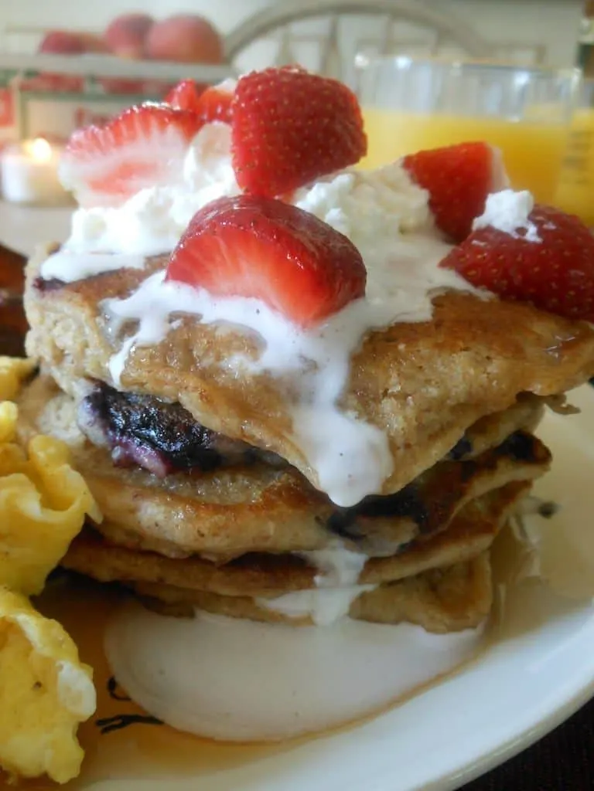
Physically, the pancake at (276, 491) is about 0.09 m in length.
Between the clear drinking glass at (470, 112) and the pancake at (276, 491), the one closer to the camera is the pancake.
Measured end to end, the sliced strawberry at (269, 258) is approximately 0.03 m.
